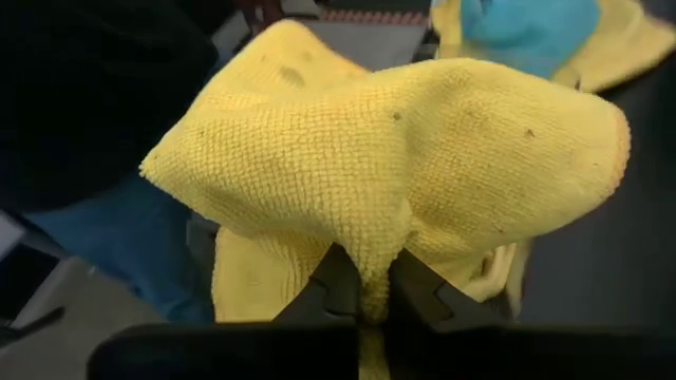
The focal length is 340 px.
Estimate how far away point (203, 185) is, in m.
0.097
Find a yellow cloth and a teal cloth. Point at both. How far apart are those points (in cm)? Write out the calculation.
Yellow cloth: at (445, 156), depth ≈ 10.5 cm
Teal cloth: at (522, 33), depth ≈ 41.1 cm
Difference in the image plane ≈ 26.3 cm
Depth difference = 41.1 − 10.5 = 30.6 cm
Straight-line distance = √(difference in the image plane² + depth difference²) = √(26.3² + 30.6²) = 40.3 cm
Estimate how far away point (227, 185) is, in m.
0.094
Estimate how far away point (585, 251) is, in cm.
31.3
